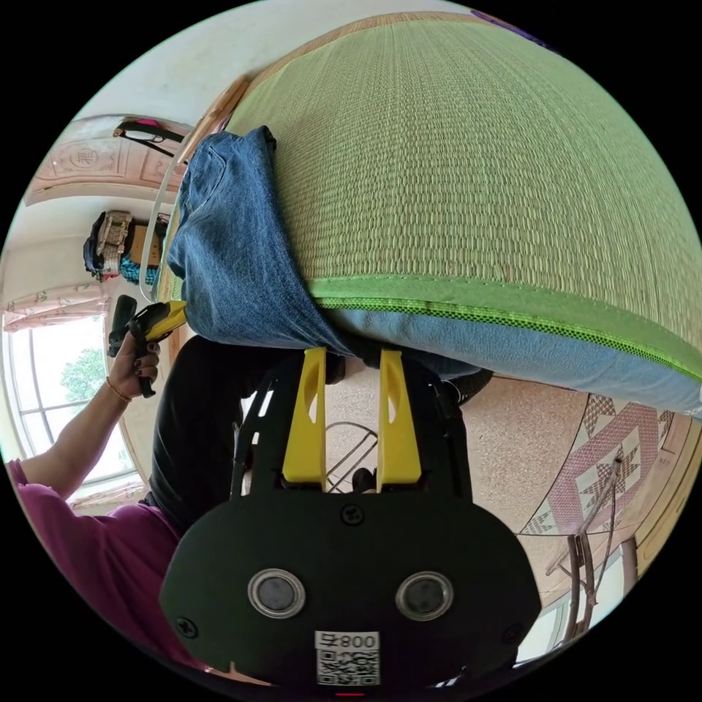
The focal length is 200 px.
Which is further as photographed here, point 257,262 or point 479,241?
point 257,262

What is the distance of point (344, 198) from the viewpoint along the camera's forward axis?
151 millimetres

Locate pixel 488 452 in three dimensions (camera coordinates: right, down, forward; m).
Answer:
(0.522, 0.371, 0.632)

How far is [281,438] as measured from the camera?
70 mm

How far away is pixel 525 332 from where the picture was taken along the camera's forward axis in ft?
0.344

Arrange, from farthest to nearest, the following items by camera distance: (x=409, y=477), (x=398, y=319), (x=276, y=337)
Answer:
(x=276, y=337) → (x=398, y=319) → (x=409, y=477)

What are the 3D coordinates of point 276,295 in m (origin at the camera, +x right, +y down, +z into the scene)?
(-0.074, -0.058, 0.185)

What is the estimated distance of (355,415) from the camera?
0.927 m

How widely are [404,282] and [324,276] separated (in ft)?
0.232

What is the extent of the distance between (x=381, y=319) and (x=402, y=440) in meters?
0.110

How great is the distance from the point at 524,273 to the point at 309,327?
182 mm

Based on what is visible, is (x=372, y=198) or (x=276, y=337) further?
(x=276, y=337)

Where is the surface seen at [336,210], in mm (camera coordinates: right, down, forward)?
(-15, -129, 156)

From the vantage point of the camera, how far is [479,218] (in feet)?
0.329

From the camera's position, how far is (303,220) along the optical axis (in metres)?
0.176

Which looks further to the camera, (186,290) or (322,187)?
(186,290)

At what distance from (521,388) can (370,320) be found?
0.716 metres

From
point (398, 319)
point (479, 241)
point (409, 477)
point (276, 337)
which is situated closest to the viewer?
point (409, 477)

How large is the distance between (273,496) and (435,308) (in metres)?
0.130

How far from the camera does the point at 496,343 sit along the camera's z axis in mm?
124

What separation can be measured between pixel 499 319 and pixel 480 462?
0.811 metres

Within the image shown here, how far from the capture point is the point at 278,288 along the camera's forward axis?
0.181 meters

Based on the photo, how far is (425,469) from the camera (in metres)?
0.061
